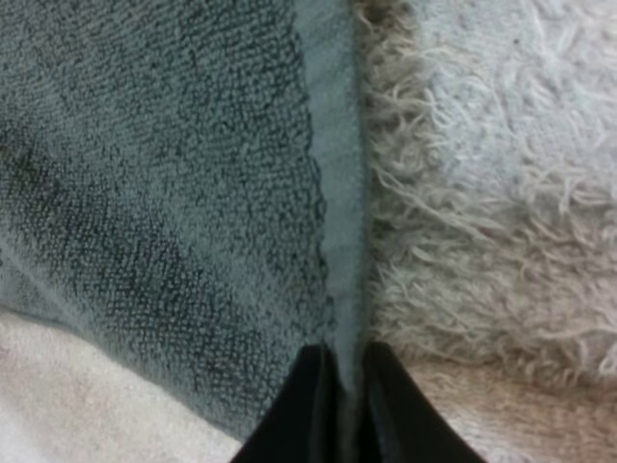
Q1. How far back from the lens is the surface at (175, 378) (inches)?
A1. 6.5 in

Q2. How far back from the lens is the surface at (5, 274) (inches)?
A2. 8.5 in

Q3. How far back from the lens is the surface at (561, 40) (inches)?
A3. 3.6 in

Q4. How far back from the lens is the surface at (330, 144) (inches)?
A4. 4.4 in

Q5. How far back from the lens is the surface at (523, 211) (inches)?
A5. 4.1 in

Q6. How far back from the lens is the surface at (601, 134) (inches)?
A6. 3.6 in

